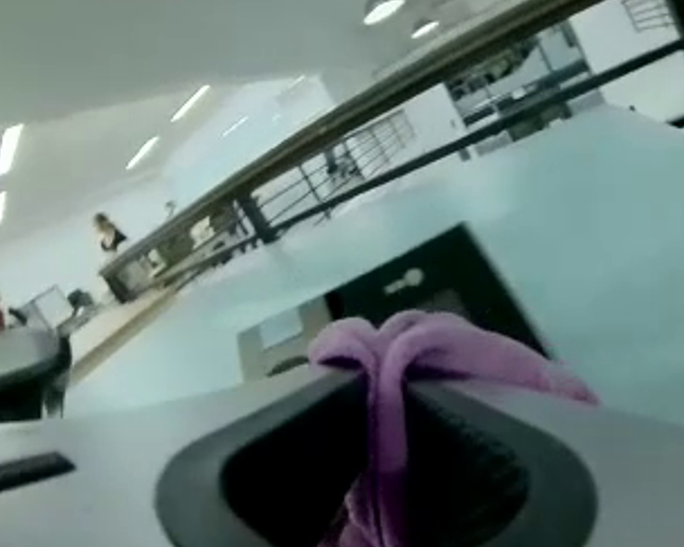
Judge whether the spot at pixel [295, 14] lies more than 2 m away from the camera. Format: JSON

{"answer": true}

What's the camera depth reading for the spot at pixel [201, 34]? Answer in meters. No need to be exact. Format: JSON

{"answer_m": 2.8}

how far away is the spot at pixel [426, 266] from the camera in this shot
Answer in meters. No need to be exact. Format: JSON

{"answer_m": 0.2}

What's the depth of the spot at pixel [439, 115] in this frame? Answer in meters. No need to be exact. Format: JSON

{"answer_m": 6.8}

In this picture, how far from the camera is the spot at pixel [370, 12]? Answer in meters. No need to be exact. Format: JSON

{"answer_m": 3.2}

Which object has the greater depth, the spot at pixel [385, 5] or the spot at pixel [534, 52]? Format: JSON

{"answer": "spot at pixel [534, 52]"}

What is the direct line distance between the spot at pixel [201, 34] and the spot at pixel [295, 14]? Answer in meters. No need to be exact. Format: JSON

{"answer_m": 1.8}

